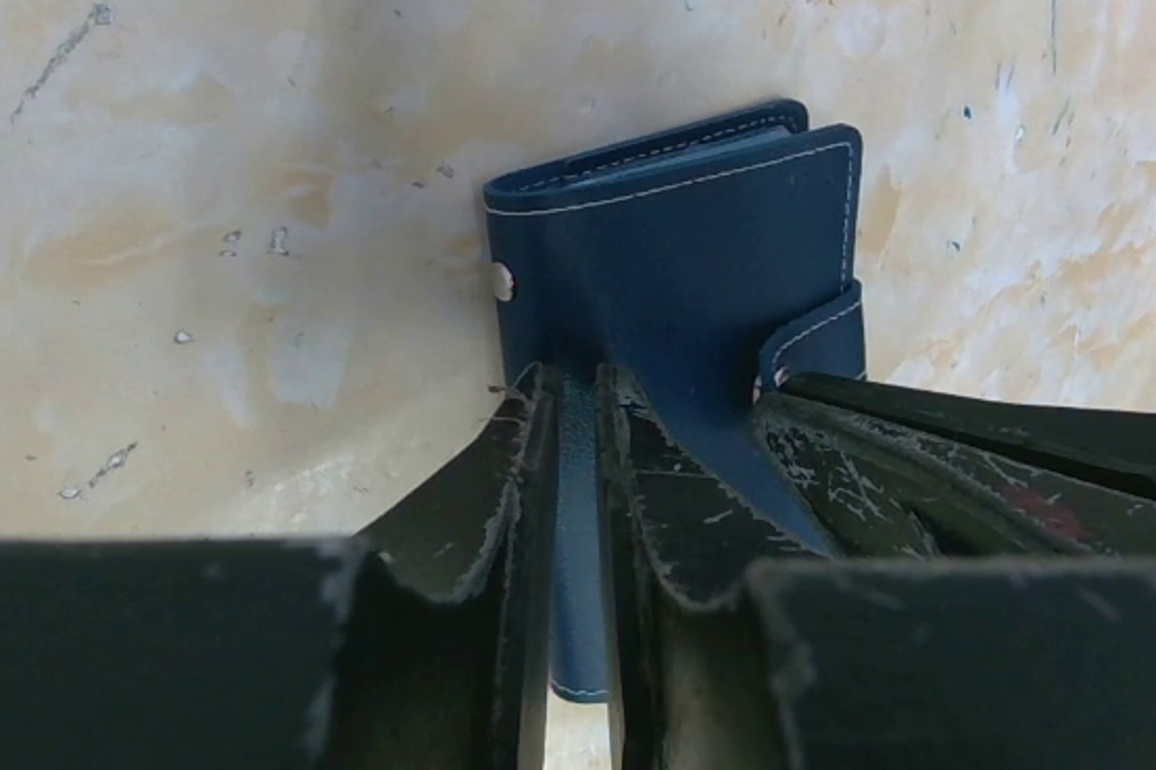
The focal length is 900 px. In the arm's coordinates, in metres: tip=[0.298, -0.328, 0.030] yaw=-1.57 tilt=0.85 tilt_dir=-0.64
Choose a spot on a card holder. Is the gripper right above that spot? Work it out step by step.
Card holder: pixel (672, 236)
Where the gripper would land: (573, 386)
Offset right in the picture ~ 0.019 m
Offset up in the picture ~ 0.023 m
Picture right, in the arm's axes = (cos(yaw), sin(yaw)) = (cos(-1.57), sin(-1.57)) = (0.001, -1.000)
Picture up, in the arm's axes = (-sin(yaw), cos(yaw)) = (1.000, 0.001)
Move = offset right * picture right + offset up * picture up = 0.019 * (0.001, -1.000) + 0.023 * (1.000, 0.001) = (0.023, -0.019) m
Goal = tip + move = (0.298, -0.328) + (0.023, -0.019) = (0.321, -0.347) m
Length of the move = sqrt(0.023**2 + (-0.019)**2) = 0.030 m
Lined up (within 0.02 m)? 0.030 >= 0.02, so no
